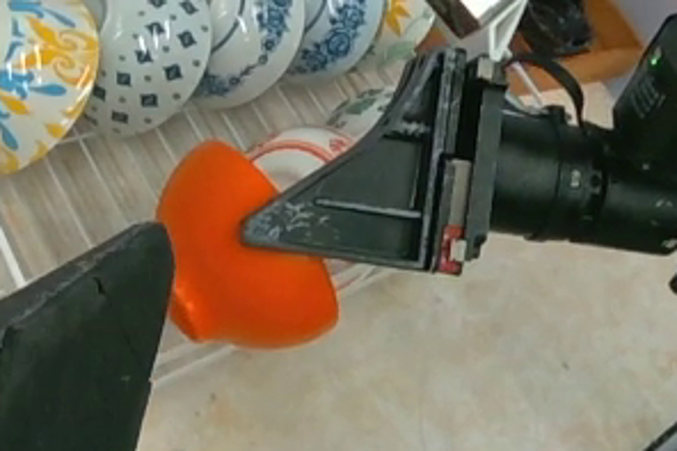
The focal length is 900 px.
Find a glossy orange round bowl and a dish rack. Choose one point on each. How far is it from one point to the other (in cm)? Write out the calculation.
Glossy orange round bowl: pixel (239, 294), depth ≈ 40.1 cm
Dish rack: pixel (65, 223), depth ≈ 58.5 cm
Difference across the image ≈ 15.4 cm
Depth difference = 58.5 - 40.1 = 18.4 cm
Distance = sqrt(difference across the image^2 + depth difference^2) = sqrt(15.4^2 + 18.4^2) = 24.0 cm
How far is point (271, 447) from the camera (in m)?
0.563
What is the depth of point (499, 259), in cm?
74.8
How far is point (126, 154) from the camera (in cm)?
63.8
